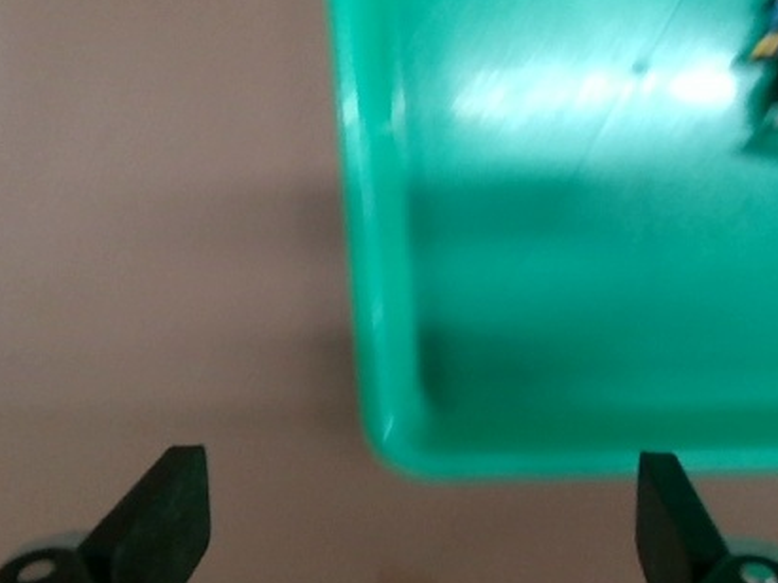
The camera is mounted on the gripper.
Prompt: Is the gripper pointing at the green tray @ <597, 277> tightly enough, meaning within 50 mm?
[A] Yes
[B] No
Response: B

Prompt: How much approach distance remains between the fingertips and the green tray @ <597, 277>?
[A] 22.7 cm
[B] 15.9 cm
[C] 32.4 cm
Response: B

